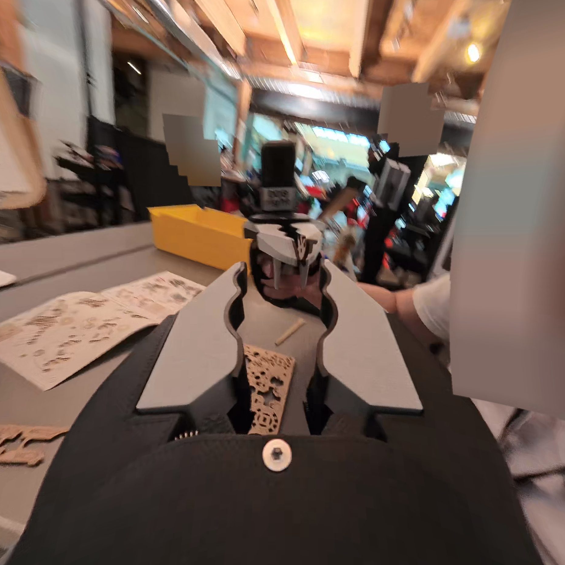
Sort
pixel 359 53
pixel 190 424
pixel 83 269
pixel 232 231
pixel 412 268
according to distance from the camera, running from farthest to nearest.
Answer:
pixel 359 53
pixel 412 268
pixel 232 231
pixel 83 269
pixel 190 424

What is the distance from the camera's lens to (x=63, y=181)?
4.179 metres

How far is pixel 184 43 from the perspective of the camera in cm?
423.1

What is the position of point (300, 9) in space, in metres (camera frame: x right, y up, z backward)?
(0.303, 4.497, -4.071)

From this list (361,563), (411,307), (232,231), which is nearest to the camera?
(361,563)

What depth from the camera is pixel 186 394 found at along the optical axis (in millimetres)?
66

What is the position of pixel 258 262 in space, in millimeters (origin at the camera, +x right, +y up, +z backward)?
(-27, 23, -279)

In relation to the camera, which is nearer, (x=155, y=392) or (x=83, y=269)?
(x=155, y=392)

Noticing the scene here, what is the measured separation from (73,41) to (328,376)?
6.158 metres

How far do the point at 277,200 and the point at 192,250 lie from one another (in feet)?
1.300

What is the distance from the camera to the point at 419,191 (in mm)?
4926

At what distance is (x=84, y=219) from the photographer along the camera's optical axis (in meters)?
2.793

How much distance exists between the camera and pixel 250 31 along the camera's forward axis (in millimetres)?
5002

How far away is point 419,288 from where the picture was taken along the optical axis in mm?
435

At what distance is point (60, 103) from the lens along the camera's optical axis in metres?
3.791

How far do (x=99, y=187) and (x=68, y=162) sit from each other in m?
0.536

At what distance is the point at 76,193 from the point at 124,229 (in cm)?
199.5

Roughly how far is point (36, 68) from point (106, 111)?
3.920 feet

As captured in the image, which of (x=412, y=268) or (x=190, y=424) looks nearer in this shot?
(x=190, y=424)

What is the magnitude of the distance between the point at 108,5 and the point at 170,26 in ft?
3.409

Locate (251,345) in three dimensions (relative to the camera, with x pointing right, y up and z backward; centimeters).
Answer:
(-4.7, -9.9, -38.7)

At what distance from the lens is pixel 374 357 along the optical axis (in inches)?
2.96

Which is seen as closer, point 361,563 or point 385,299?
point 361,563
